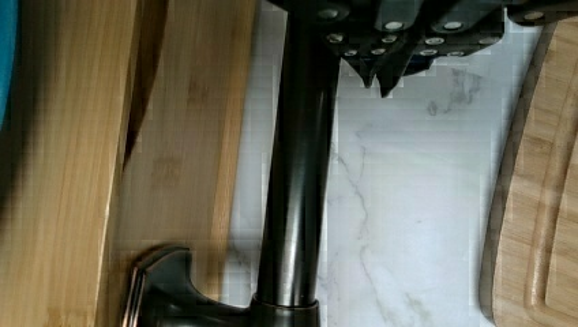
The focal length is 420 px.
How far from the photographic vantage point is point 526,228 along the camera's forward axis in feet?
0.655

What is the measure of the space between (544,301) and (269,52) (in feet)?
0.612

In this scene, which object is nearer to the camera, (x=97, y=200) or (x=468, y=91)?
(x=97, y=200)

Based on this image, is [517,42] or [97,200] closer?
[97,200]

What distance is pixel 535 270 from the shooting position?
0.648 feet

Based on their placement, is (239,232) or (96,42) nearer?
(96,42)

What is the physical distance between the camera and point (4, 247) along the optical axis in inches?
4.43

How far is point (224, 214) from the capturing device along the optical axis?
0.224 meters

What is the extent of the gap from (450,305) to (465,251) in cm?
2.9

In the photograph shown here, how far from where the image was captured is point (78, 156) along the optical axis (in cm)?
11.1

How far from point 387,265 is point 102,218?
158mm

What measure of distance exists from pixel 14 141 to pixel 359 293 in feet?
0.581

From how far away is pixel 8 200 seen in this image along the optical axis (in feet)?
0.368

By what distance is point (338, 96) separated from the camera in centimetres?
23.5

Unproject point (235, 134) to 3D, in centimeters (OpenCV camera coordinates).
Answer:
(-3.2, -1.3, 22.6)

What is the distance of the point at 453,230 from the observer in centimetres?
22.2

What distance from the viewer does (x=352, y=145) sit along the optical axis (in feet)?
0.760

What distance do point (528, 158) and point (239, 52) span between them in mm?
151

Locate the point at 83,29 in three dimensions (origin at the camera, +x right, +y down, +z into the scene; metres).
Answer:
(-0.055, -0.034, 0.111)

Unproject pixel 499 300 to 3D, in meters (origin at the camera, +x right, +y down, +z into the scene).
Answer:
(0.095, 0.066, 0.197)

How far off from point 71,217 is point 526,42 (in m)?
0.225
